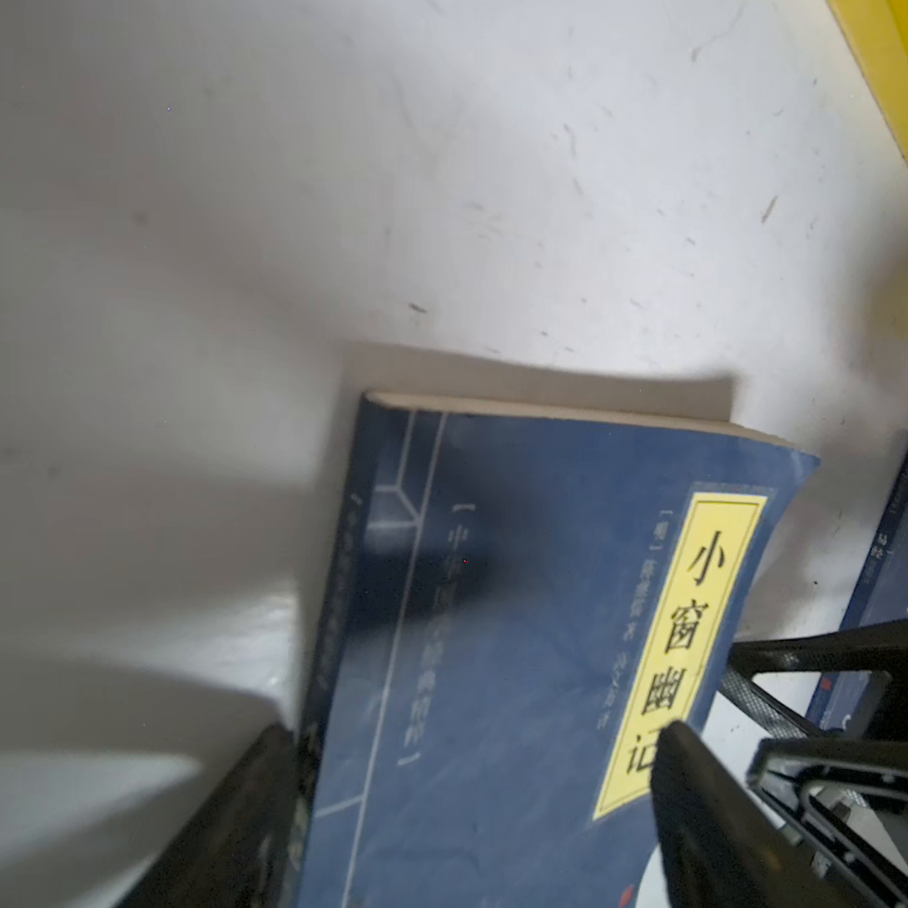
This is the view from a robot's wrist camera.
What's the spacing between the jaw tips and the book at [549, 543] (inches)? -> 1.4 in
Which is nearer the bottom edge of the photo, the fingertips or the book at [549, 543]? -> the fingertips
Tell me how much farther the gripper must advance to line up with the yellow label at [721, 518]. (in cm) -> 5.1 cm
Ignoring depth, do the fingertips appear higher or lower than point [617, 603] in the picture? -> lower
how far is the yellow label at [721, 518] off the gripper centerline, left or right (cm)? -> right by 6.2 cm
